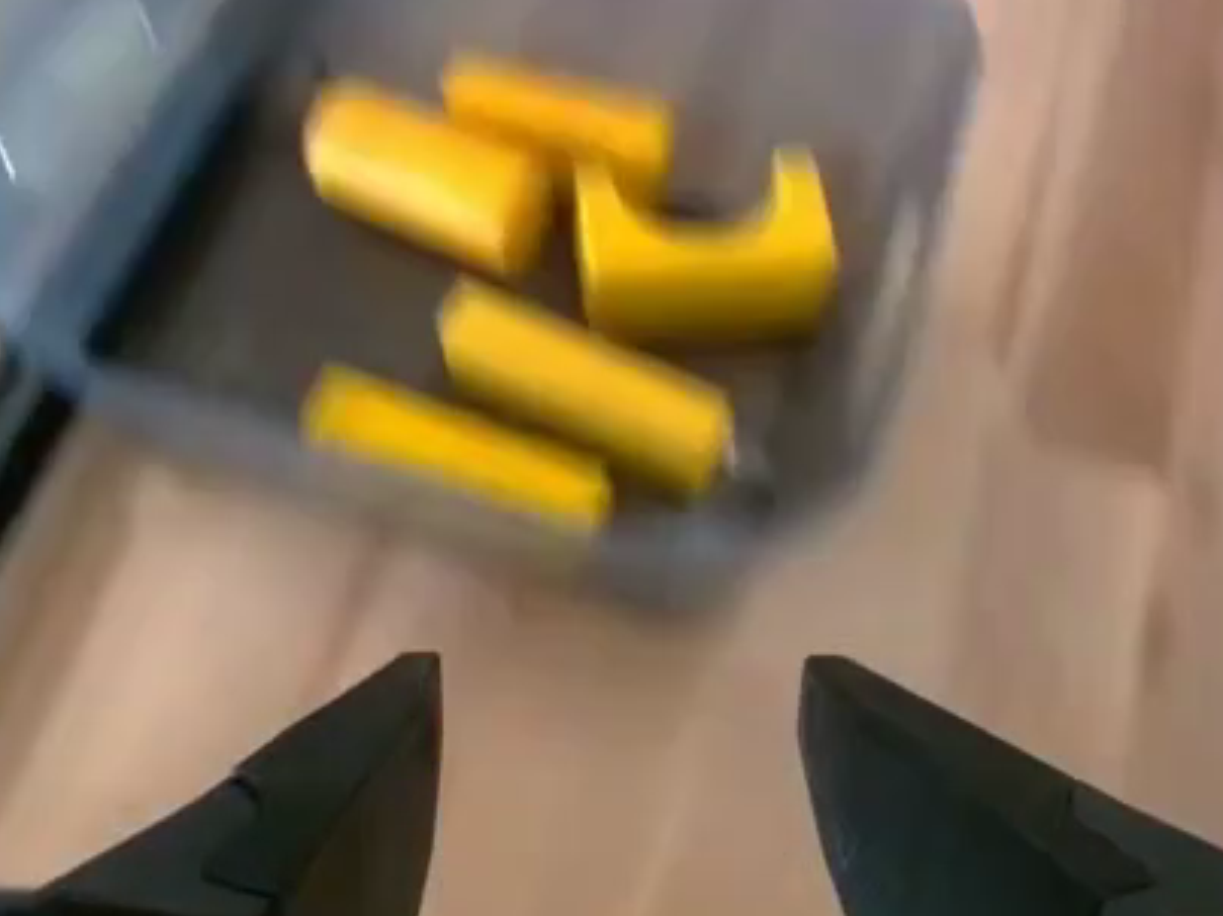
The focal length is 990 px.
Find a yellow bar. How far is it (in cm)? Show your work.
Location: (596, 125)
Edges: (444, 87), (671, 151)
Size in the image = √((671 − 444)² + (151 − 87)²) = 236 px
Physical size ≈ 6.4 cm
Distance = focal length × physical size ÷ size in the image = 990 × 6.4 ÷ 236 = 26.8 cm
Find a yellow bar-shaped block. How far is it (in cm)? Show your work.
Location: (435, 180)
Edges: (306, 127), (544, 226)
Size in the image = √((544 − 306)² + (226 − 127)²) = 258 px
Physical size ≈ 7.0 cm
Distance = focal length × physical size ÷ size in the image = 990 × 7.0 ÷ 258 = 26.9 cm
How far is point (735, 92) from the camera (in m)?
0.299
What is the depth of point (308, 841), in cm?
6.5
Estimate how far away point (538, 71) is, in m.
0.304
